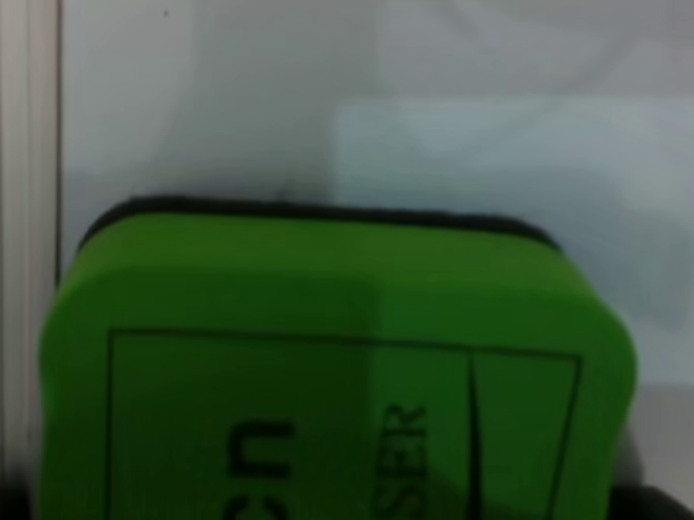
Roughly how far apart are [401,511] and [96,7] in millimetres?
63

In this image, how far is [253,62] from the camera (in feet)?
0.35

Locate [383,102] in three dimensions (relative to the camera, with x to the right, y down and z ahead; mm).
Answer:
(4, -18, 110)

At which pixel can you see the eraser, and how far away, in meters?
[333, 424], 0.098 meters

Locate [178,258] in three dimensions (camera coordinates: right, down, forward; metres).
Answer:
(-0.017, 0.000, 0.093)

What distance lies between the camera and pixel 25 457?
4.85 inches

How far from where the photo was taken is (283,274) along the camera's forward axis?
9.3 cm

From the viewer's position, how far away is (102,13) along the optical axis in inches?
4.08

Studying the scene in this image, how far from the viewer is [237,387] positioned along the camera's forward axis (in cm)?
9.5

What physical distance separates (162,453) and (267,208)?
32mm

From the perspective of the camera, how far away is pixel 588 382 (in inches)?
3.87

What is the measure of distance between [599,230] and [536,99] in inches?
0.72

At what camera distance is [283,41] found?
0.349 feet

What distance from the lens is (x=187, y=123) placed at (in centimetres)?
10.9
